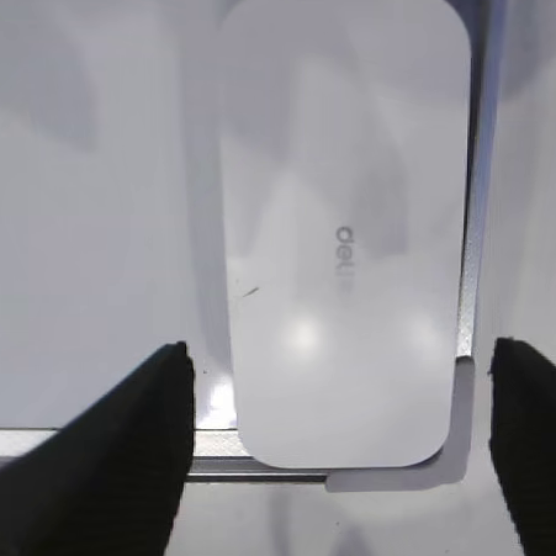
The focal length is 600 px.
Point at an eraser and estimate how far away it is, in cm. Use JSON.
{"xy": [342, 224], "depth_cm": 15.2}
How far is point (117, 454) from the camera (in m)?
0.085
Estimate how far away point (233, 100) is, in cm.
14.5
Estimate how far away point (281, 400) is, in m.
0.168
